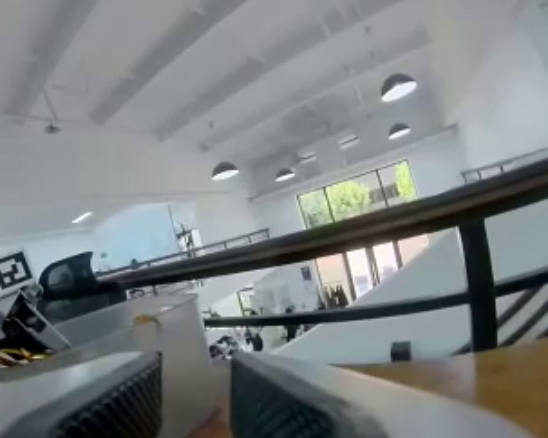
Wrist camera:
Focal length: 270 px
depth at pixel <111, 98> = 3.75 m
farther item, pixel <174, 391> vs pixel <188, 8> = pixel <188, 8>
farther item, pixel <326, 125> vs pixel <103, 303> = pixel <326, 125>
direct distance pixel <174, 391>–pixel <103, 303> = 0.69 m
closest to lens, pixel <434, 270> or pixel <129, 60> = pixel <434, 270>
